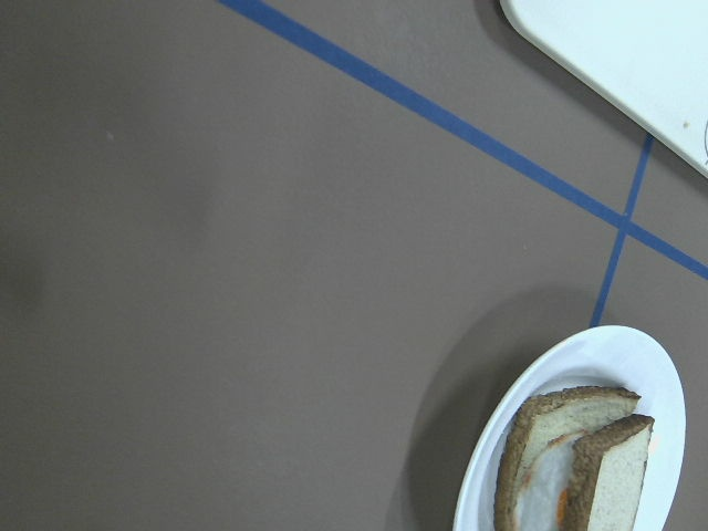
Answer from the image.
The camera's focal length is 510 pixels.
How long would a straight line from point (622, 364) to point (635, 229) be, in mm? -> 104
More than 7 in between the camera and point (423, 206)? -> yes
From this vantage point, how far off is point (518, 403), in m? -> 0.309
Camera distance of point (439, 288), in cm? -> 30.3
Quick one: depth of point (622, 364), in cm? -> 35.8
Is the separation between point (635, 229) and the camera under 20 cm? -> no
